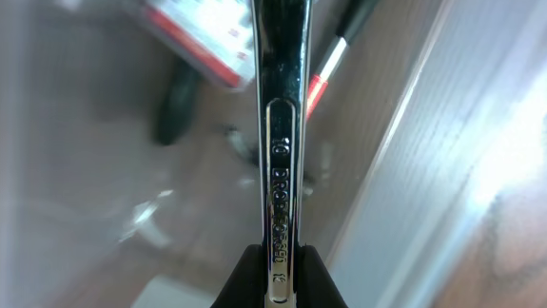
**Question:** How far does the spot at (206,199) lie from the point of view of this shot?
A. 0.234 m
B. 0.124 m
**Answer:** A. 0.234 m

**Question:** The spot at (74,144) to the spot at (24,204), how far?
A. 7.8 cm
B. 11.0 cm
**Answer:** A. 7.8 cm

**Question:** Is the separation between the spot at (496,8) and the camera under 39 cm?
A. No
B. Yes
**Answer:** B. Yes

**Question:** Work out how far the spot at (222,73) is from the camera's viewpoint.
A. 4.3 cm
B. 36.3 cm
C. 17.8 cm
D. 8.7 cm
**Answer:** C. 17.8 cm

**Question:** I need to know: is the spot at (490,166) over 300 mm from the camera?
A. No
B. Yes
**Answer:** A. No

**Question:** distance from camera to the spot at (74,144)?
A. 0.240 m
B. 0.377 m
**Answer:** A. 0.240 m

